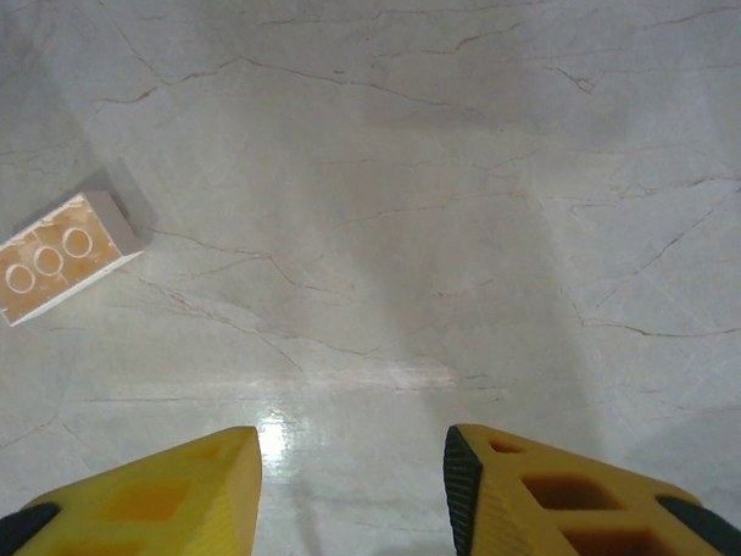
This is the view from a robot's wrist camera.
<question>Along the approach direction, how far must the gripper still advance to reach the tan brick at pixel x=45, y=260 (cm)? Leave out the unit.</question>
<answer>11.7</answer>
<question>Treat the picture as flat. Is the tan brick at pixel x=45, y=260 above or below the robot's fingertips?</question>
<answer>above</answer>
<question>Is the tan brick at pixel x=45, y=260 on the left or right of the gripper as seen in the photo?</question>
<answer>left</answer>
